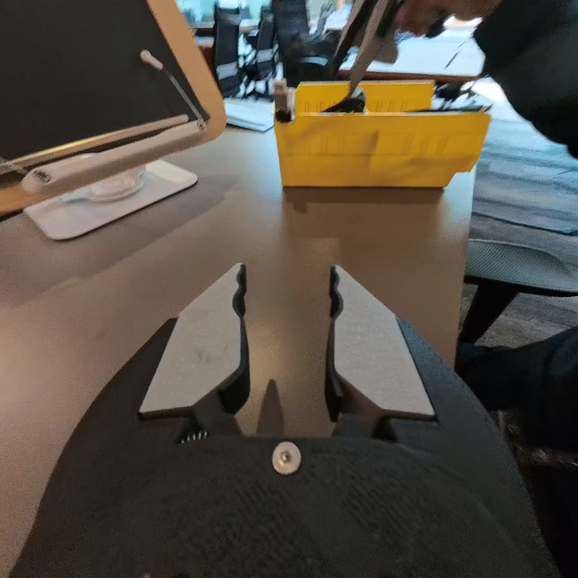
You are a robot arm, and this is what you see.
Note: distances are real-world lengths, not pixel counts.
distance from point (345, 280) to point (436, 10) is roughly 39.0 cm
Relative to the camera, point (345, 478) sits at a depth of 4.7 cm.
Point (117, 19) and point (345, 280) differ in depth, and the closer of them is point (345, 280).
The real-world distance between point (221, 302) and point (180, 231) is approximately 26.5 cm.
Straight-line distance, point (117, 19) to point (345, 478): 46.1 cm.
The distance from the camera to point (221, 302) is 10.0 cm.
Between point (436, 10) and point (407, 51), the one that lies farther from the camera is point (407, 51).
